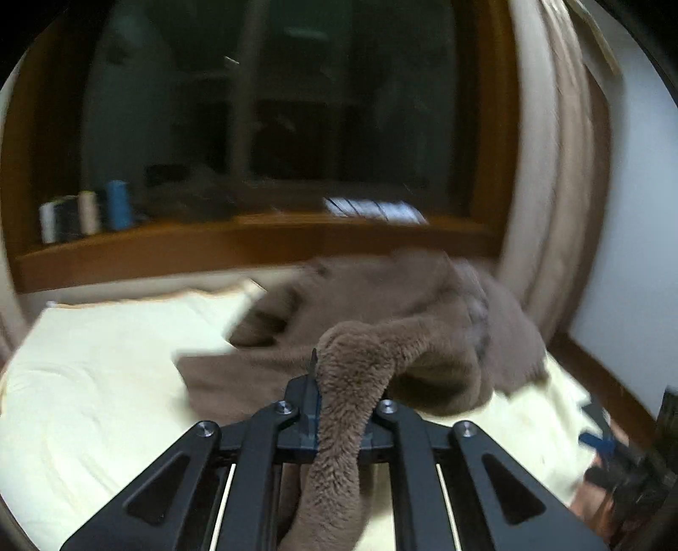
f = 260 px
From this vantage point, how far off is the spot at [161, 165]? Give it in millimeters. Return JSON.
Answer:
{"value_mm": 479}
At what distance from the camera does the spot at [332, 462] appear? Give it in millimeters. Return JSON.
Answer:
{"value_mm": 64}
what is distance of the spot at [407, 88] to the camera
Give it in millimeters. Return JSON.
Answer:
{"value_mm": 582}
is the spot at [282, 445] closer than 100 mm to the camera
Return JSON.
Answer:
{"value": true}
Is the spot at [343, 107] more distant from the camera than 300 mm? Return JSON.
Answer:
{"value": true}
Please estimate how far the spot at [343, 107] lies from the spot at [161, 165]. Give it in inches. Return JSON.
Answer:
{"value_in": 18.9}
